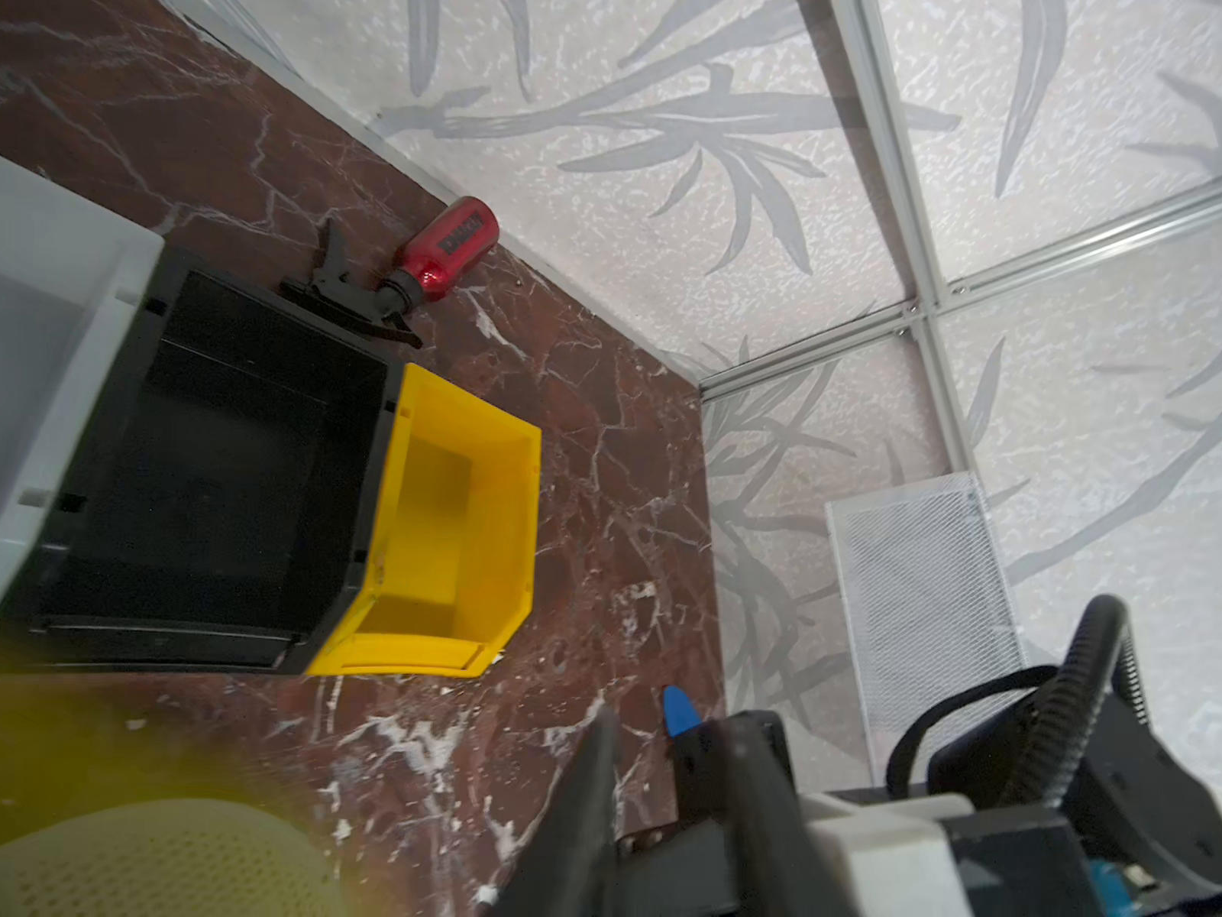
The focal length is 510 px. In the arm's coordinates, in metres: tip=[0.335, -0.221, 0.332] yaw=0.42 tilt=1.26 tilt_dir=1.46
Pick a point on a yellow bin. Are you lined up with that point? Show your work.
Yellow bin: pixel (442, 603)
Where the gripper would land, going straight down: (97, 760)
Gap right in the picture ≈ 0.159 m
Gap up in the picture ≈ 0.100 m
Picture right, in the arm's axes = (cos(yaw), sin(yaw)) = (cos(0.42), sin(0.42)) = (0.913, 0.408)
Picture up, in the arm's axes = (-sin(yaw), cos(yaw)) = (-0.408, 0.913)
Move = gap right * picture right + gap up * picture up = 0.159 * (0.913, 0.408) + 0.100 * (-0.408, 0.913) = (0.104, 0.156) m
Target = tip + move = (0.335, -0.221) + (0.104, 0.156) = (0.439, -0.065) m
Distance to move = sqrt(0.104^2 + 0.156^2) = 0.187 m
Lined up (within 0.02 m)? 0.187 >= 0.02, so no
